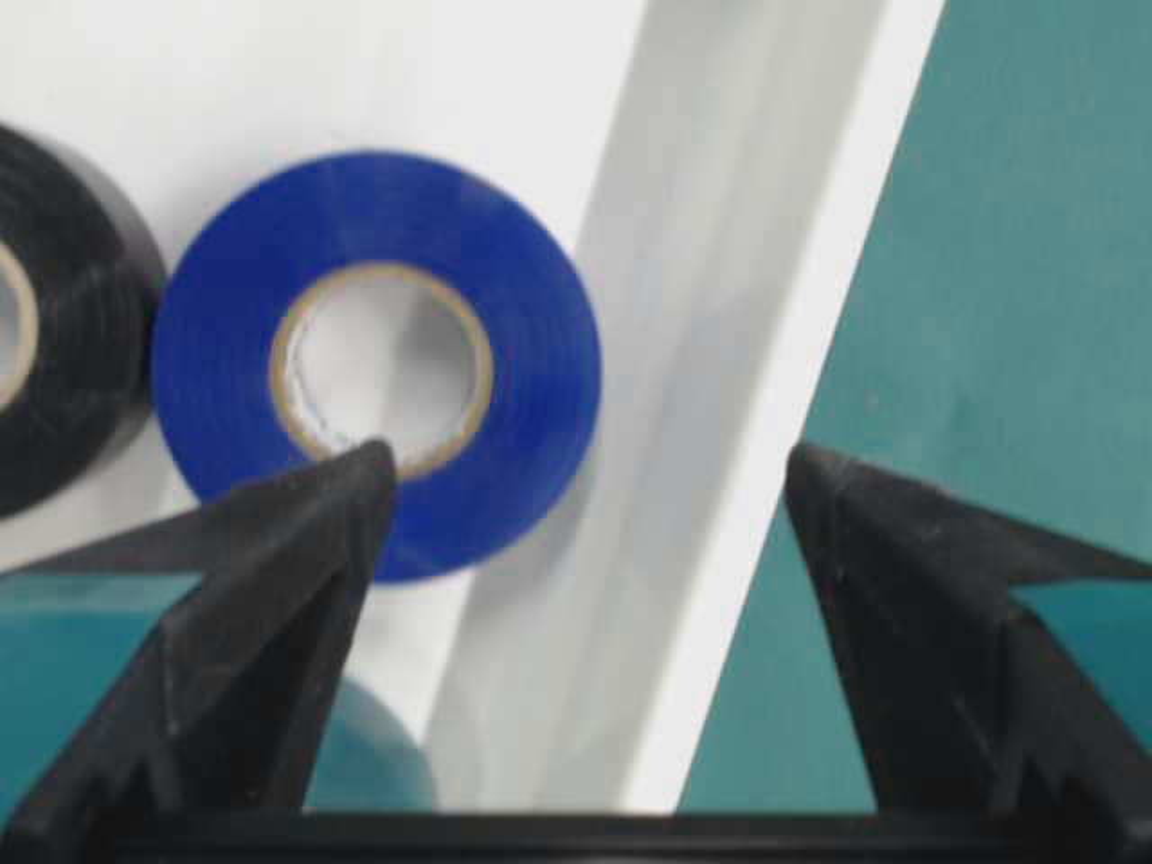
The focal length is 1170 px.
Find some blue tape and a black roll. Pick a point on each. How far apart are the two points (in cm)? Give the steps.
Blue tape: at (542, 378), depth: about 19.9 cm
Black roll: at (72, 360), depth: about 19.1 cm
Difference in the image plane: about 7.7 cm
Depth difference = 19.9 - 19.1 = 0.8 cm
Total distance = sqrt(difference in the image plane^2 + depth difference^2) = sqrt(7.7^2 + 0.8^2) = 7.7 cm
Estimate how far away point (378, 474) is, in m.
0.159
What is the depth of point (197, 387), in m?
0.193
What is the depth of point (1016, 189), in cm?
22.8
